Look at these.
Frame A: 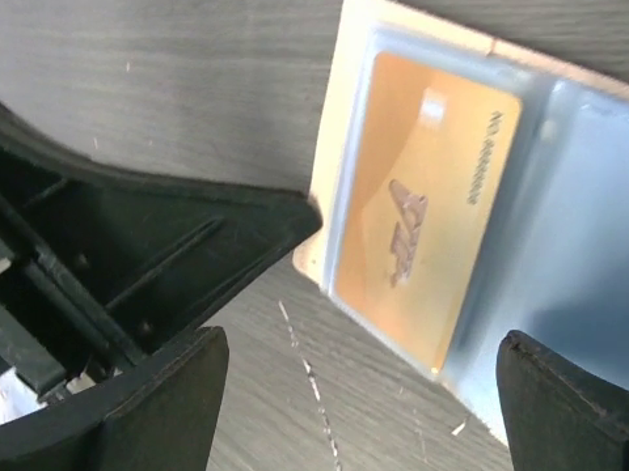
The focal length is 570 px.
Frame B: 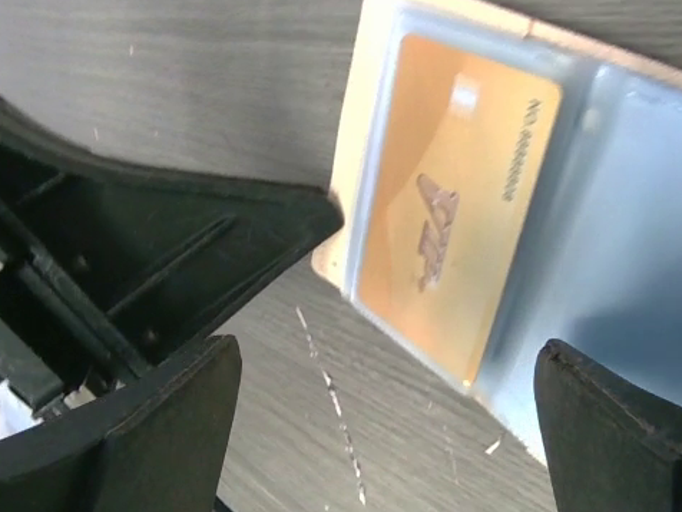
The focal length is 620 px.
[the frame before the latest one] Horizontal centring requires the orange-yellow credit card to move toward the left.
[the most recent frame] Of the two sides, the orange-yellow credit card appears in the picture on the right.
